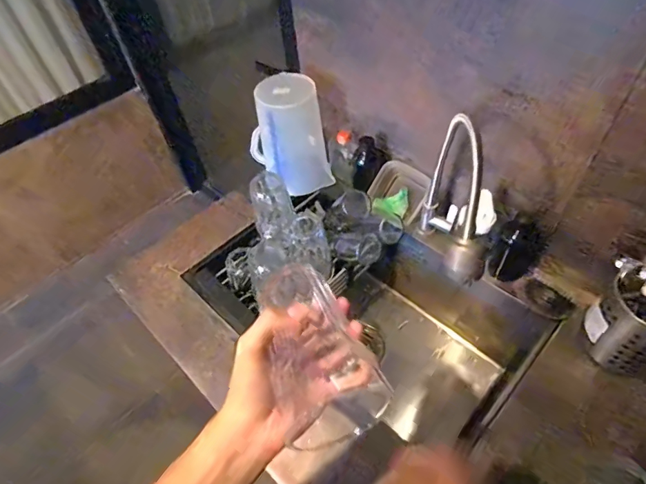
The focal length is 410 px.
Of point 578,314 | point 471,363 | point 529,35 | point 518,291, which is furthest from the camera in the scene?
point 471,363

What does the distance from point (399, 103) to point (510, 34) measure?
229mm

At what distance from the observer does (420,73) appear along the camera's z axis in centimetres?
68.8

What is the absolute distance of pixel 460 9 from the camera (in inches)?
22.82

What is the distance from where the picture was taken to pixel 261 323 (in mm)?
319

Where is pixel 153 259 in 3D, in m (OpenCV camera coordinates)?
(-0.335, 0.035, 0.811)

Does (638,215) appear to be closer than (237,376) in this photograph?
No

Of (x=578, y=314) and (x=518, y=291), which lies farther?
(x=518, y=291)

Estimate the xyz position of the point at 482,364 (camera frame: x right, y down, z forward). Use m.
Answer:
(0.353, 0.270, 0.907)

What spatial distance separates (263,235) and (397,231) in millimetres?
259

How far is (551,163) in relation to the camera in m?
0.589

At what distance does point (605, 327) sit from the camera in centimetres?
59.1

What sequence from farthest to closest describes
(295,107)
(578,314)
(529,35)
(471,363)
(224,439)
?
(471,363) → (295,107) → (578,314) → (529,35) → (224,439)

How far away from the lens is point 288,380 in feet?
1.068

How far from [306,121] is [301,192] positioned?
15.8 cm

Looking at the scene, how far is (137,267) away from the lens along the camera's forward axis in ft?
2.601

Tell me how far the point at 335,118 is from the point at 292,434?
68.5 centimetres

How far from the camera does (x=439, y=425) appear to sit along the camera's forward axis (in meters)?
0.922

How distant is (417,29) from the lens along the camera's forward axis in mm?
649

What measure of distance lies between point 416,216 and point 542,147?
27.6 cm

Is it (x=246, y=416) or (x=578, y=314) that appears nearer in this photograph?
(x=246, y=416)

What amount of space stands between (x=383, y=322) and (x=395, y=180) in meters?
0.342

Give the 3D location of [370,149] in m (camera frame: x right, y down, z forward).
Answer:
(0.096, -0.187, 0.832)
